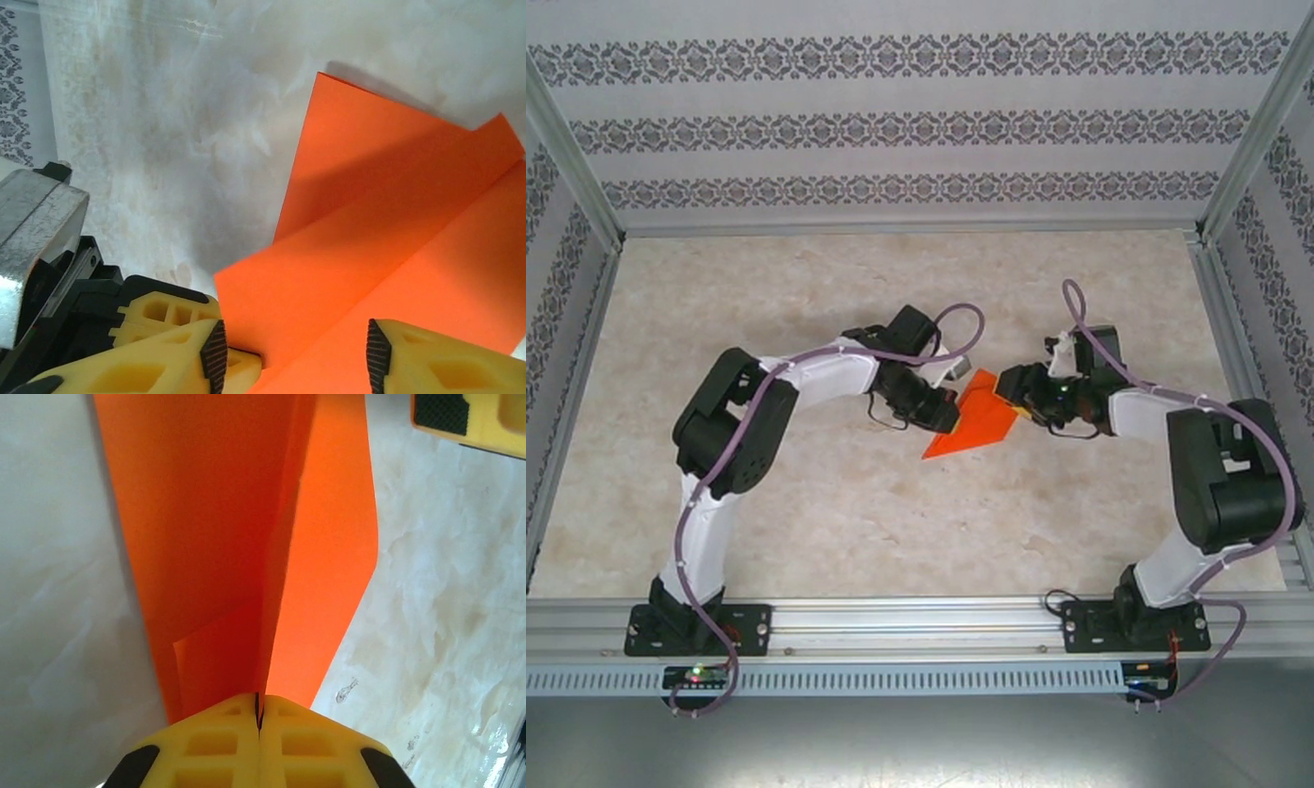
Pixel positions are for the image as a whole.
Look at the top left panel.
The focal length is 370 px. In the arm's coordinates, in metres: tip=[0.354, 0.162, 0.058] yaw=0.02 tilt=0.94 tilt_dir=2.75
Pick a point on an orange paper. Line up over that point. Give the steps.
Orange paper: at (418, 241)
Going straight down, the gripper lands at: (405, 294)
Offset right in the image ≈ 0.005 m
Offset up in the image ≈ 0.019 m
Image right, in the arm's axes = (cos(yaw), sin(yaw)) = (cos(0.02), sin(0.02)) = (1.000, 0.020)
Image up, in the arm's axes = (-sin(yaw), cos(yaw)) = (-0.020, 1.000)
Move = offset right · image right + offset up · image up = 0.005 · (1.000, 0.020) + 0.019 · (-0.020, 1.000) = (0.005, 0.019) m
New position = tip + move = (0.354, 0.162) + (0.005, 0.019) = (0.359, 0.181) m
Length of the move = √(0.005² + 0.019²) = 0.01965 m
Lined up before moving (within 0.02 m)? 0.01965 < 0.02, so yes
